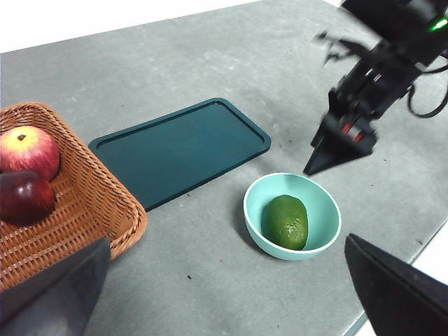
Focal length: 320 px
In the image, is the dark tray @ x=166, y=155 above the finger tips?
Yes

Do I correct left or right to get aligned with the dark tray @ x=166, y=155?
Left

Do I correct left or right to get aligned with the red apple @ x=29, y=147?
Left

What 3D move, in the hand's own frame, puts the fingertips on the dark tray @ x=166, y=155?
0.099 m to the left, 0.085 m down, 0.369 m forward

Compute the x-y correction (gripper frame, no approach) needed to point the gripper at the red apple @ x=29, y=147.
0.245 m to the left, 0.041 m down

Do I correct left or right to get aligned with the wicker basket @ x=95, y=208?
Left

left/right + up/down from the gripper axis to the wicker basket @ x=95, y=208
0.170 m to the left, 0.117 m down

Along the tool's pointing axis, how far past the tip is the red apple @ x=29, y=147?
About 0.269 m

